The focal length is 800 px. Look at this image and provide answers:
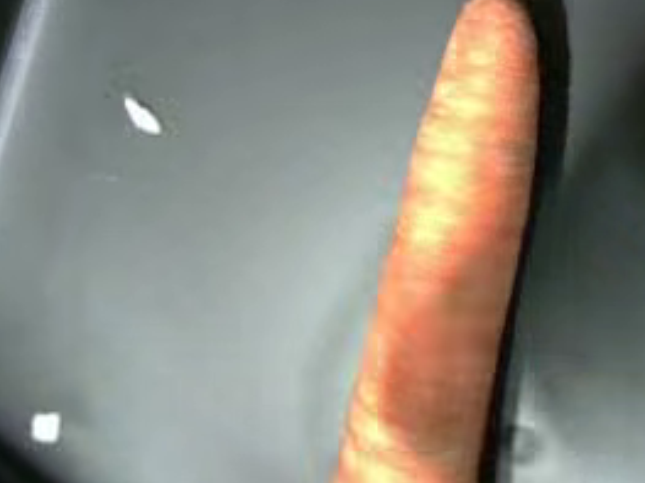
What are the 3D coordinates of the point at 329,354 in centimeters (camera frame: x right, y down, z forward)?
(0.2, 2.1, 14.8)

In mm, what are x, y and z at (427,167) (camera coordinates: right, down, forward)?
(16, -11, 122)

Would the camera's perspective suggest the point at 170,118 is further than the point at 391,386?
Yes

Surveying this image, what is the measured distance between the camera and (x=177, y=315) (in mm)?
162

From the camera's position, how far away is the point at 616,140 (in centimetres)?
11.9

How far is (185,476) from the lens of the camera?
16.9 centimetres

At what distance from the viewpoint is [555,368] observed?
0.423 ft

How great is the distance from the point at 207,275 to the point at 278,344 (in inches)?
0.76

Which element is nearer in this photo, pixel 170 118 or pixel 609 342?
pixel 609 342

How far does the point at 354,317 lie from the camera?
5.68 inches

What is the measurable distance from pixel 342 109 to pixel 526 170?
35 millimetres

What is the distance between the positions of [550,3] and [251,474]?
10.5 centimetres

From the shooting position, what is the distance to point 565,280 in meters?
0.13

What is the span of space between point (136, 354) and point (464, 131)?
0.286 feet

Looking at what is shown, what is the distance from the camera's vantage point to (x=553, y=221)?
0.12m

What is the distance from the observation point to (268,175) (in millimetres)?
147

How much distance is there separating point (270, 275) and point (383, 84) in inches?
1.64

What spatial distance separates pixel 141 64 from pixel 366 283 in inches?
2.32

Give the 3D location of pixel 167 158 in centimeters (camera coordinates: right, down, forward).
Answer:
(-2.9, -1.6, 15.6)

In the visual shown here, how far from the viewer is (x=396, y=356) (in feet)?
0.41
